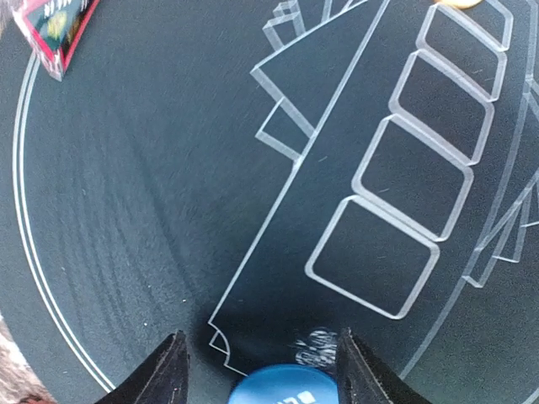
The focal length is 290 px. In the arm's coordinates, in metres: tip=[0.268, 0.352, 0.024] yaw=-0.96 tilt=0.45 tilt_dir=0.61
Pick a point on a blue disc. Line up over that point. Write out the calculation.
Blue disc: at (280, 383)
Going straight down, the gripper lands at: (263, 338)
Error right in the image ≈ 0.006 m
Error up in the image ≈ -0.018 m
Image right, in the arm's axes = (cos(yaw), sin(yaw)) = (cos(-0.96), sin(-0.96)) = (0.574, -0.819)
Image up, in the arm's axes = (-sin(yaw), cos(yaw)) = (0.819, 0.574)
Move = error right * image right + error up * image up = 0.006 * (0.574, -0.819) + (-0.018) * (0.819, 0.574) = (-0.011, -0.015) m
Goal = tip + move = (0.268, 0.352) + (-0.011, -0.015) = (0.257, 0.337) m
Distance to move = sqrt((-0.011)^2 + (-0.015)^2) = 0.019 m
Lined up to begin with (within 0.02 m)? 0.019 < 0.02, so yes
